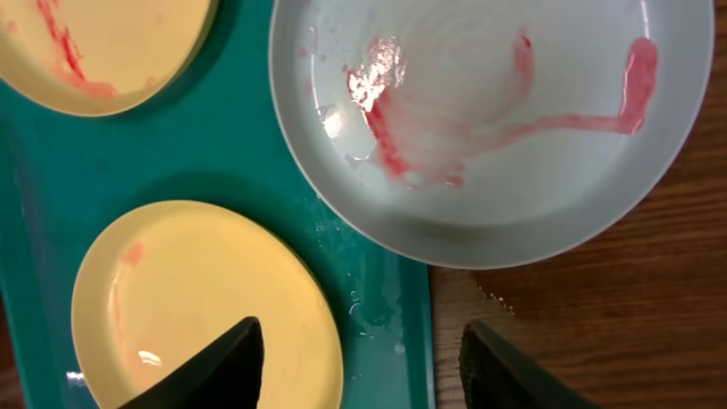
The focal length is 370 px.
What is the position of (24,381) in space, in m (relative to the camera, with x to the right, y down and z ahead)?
(-0.251, 0.133, 0.274)

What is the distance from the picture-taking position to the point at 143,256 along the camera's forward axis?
9.56 inches

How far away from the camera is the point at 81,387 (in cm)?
27.6

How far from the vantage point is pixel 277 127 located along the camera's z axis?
0.210 meters

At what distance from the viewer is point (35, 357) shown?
10.79 inches

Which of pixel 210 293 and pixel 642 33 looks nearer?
pixel 642 33

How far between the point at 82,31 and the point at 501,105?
0.252 meters

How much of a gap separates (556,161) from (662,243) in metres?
0.065

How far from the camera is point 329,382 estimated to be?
0.224 m

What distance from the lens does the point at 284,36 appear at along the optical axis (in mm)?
185

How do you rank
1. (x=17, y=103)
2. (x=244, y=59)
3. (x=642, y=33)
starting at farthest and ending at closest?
(x=17, y=103), (x=244, y=59), (x=642, y=33)

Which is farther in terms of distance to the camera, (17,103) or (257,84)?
(17,103)

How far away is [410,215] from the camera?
19.7 cm

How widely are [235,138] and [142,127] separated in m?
0.066

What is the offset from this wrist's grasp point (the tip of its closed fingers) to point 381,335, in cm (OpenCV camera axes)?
(1.2, 4.3, 12.1)

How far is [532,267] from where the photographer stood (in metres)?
0.193

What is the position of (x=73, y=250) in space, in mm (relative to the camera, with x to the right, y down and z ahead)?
(-203, 34, 258)

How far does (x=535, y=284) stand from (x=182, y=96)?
0.229 m

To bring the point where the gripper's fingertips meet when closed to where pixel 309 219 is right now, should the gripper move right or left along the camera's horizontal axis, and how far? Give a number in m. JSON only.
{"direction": "left", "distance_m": 0.029}

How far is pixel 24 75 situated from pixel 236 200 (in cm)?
16.0

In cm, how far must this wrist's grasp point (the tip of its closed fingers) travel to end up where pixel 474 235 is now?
11.4

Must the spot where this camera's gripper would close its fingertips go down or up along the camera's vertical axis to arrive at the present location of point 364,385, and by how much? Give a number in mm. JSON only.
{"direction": "down", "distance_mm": 76}

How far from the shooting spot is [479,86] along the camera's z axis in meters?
0.178

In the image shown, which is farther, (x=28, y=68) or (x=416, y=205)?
(x=28, y=68)

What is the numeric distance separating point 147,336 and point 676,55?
338 mm

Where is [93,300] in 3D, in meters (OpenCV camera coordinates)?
(-0.183, 0.067, 0.251)

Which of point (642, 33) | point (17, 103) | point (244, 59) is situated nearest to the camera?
point (642, 33)
